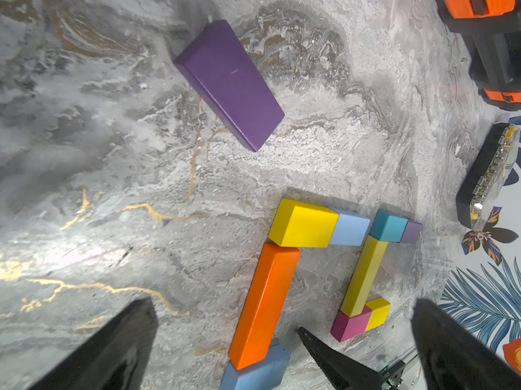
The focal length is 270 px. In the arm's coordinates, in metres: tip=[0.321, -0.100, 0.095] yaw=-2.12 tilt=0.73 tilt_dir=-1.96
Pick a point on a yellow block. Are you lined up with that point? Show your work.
Yellow block: pixel (304, 222)
Spot straight below the gripper: (184, 216)
Gap right in the image ≈ 0.081 m
Gap up in the image ≈ -0.031 m
Image right, in the arm's axes = (cos(yaw), sin(yaw)) = (cos(-2.12), sin(-2.12)) = (-0.522, -0.853)
Image up, in the arm's axes = (-sin(yaw), cos(yaw)) = (0.853, -0.522)
Move = gap right * image right + gap up * image up = 0.081 * (-0.522, -0.853) + (-0.031) * (0.853, -0.522) = (-0.069, -0.053) m
Goal = tip + move = (0.321, -0.100) + (-0.069, -0.053) = (0.252, -0.153) m
Length of the move = sqrt((-0.069)^2 + (-0.053)^2) = 0.087 m
Lined up (within 0.02 m)? 0.087 >= 0.02, so no
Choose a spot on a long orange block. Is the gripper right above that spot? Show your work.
Long orange block: pixel (277, 265)
Spot straight below the gripper: (184, 216)
Gap right in the image ≈ 0.056 m
Gap up in the image ≈ -0.055 m
Image right, in the arm's axes = (cos(yaw), sin(yaw)) = (cos(-2.12), sin(-2.12)) = (-0.522, -0.853)
Image up, in the arm's axes = (-sin(yaw), cos(yaw)) = (0.853, -0.522)
Move = gap right * image right + gap up * image up = 0.056 * (-0.522, -0.853) + (-0.055) * (0.853, -0.522) = (-0.076, -0.019) m
Goal = tip + move = (0.321, -0.100) + (-0.076, -0.019) = (0.245, -0.119) m
Length of the move = sqrt((-0.076)^2 + (-0.019)^2) = 0.078 m
Lined up (within 0.02 m)? 0.078 >= 0.02, so no
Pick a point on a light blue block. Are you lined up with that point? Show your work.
Light blue block: pixel (244, 384)
Spot straight below the gripper: (184, 216)
Gap right in the image ≈ 0.024 m
Gap up in the image ≈ -0.146 m
Image right, in the arm's axes = (cos(yaw), sin(yaw)) = (cos(-2.12), sin(-2.12)) = (-0.522, -0.853)
Image up, in the arm's axes = (-sin(yaw), cos(yaw)) = (0.853, -0.522)
Move = gap right * image right + gap up * image up = 0.024 * (-0.522, -0.853) + (-0.146) * (0.853, -0.522) = (-0.137, 0.056) m
Goal = tip + move = (0.321, -0.100) + (-0.137, 0.056) = (0.184, -0.044) m
Length of the move = sqrt((-0.137)^2 + 0.056^2) = 0.148 m
Lined up (within 0.02 m)? 0.148 >= 0.02, so no
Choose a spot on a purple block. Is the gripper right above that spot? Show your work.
Purple block: pixel (214, 63)
Spot straight below the gripper: (184, 216)
Gap right in the image ≈ 0.018 m
Gap up in the image ≈ 0.076 m
Image right, in the arm's axes = (cos(yaw), sin(yaw)) = (cos(-2.12), sin(-2.12)) = (-0.522, -0.853)
Image up, in the arm's axes = (-sin(yaw), cos(yaw)) = (0.853, -0.522)
Move = gap right * image right + gap up * image up = 0.018 * (-0.522, -0.853) + 0.076 * (0.853, -0.522) = (0.055, -0.055) m
Goal = tip + move = (0.321, -0.100) + (0.055, -0.055) = (0.376, -0.155) m
Length of the move = sqrt(0.055^2 + (-0.055)^2) = 0.078 m
Lined up (within 0.02 m)? 0.078 >= 0.02, so no
